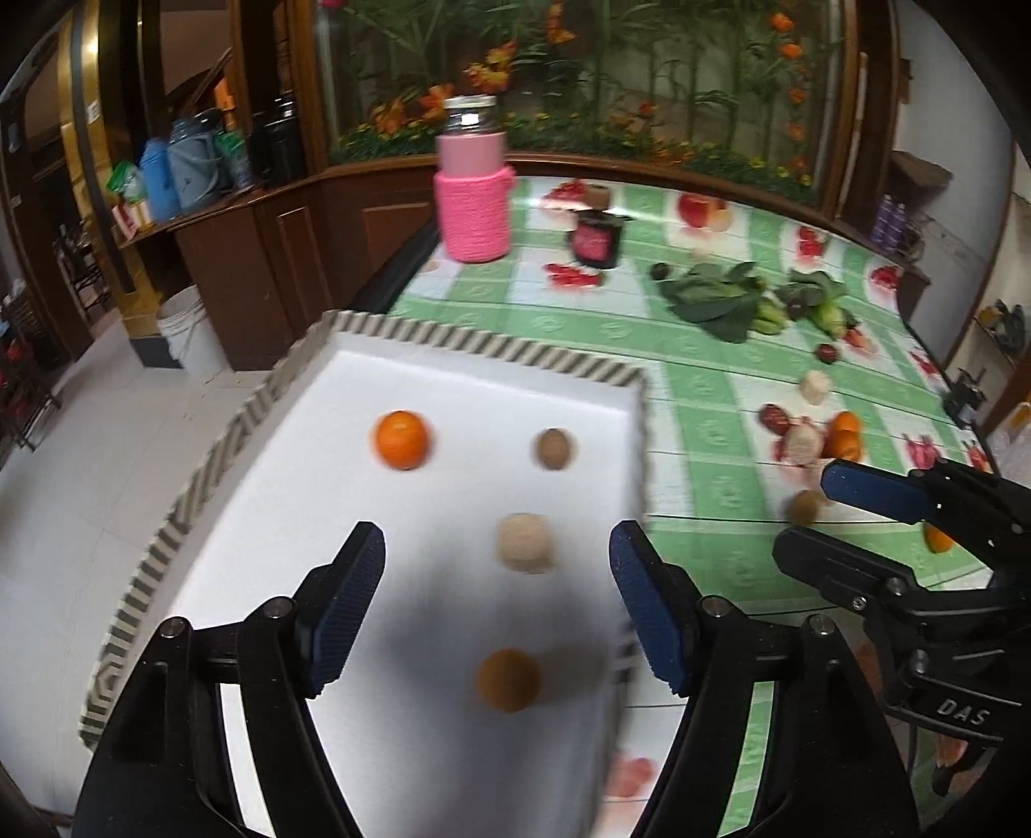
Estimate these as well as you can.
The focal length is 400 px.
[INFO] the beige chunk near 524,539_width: 1.0 in.
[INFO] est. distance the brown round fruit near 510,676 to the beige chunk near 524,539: 2.5 in.
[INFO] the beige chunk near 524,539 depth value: 6.9 in.
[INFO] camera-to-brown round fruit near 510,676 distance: 5.3 in.
